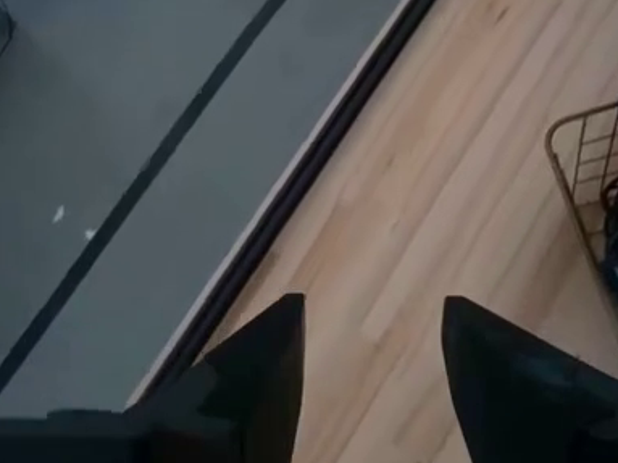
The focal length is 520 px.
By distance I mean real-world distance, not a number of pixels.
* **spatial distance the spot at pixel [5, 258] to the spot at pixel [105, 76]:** 0.778 m
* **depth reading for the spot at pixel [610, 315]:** 0.433 m
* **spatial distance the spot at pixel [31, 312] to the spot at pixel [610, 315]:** 1.761 m
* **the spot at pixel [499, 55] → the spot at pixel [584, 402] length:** 0.573 m
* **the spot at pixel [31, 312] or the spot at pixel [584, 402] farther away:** The spot at pixel [31, 312]
